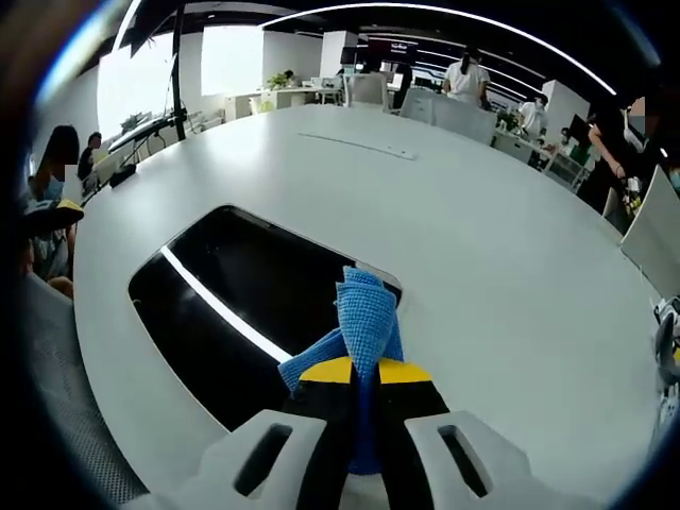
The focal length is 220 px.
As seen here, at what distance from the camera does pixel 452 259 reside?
20.6cm

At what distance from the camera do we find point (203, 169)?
0.33m

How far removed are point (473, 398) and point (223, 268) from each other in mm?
216

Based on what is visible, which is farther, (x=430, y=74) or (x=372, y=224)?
(x=430, y=74)

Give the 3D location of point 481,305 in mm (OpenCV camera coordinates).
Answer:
(111, 41, 169)

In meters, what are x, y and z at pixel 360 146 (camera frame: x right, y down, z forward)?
(0.016, -0.243, 0.443)

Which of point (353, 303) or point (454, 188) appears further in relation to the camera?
point (454, 188)

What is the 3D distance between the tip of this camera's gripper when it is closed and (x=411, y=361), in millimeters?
30

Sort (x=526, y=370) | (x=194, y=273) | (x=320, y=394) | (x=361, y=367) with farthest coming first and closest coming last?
1. (x=194, y=273)
2. (x=526, y=370)
3. (x=361, y=367)
4. (x=320, y=394)

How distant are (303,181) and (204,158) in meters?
0.28

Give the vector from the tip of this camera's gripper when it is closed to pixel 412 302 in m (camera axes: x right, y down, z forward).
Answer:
(0.035, -0.021, 0.040)

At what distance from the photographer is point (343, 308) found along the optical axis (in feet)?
0.37

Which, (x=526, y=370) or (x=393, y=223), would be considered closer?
(x=526, y=370)

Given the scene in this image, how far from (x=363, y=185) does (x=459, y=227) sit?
0.459 feet

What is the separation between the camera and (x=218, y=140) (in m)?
0.48

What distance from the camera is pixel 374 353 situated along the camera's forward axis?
96 mm

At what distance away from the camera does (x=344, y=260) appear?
186 millimetres

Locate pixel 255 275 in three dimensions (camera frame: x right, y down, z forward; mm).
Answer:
(-78, 14, 167)

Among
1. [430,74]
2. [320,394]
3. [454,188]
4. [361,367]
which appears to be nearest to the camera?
[320,394]

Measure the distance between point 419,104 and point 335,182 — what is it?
888 mm

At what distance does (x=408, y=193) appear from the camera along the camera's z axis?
0.30 metres

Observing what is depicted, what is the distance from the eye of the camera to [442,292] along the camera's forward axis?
176mm

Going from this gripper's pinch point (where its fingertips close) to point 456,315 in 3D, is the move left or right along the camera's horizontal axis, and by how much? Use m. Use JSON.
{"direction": "right", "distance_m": 0.070}

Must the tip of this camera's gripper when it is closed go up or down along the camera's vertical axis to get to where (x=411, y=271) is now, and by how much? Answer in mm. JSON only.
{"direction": "up", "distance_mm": 44}

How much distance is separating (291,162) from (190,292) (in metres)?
0.28

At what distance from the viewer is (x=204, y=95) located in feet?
9.56

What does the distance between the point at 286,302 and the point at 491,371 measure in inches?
6.27
